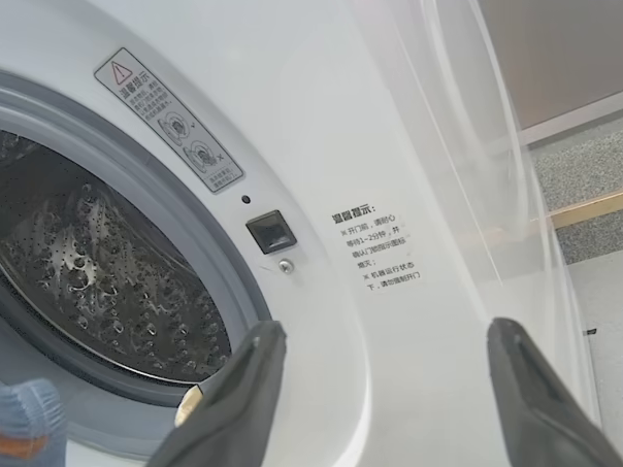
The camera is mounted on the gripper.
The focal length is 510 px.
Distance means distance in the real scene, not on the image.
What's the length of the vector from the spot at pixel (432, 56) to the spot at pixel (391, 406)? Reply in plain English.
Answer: Approximately 20.9 centimetres.
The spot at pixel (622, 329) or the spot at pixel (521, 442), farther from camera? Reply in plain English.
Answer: My answer is the spot at pixel (622, 329).
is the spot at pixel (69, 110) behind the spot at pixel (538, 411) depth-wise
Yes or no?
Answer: Yes.
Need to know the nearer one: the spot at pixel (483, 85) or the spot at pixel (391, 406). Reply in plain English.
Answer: The spot at pixel (391, 406) is nearer.
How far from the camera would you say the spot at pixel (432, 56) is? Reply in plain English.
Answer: I'd estimate 28.8 centimetres.
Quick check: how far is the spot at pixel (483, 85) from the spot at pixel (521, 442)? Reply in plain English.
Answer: approx 39.1 centimetres
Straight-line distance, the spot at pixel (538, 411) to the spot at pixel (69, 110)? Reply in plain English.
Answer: My estimate is 28.6 centimetres.
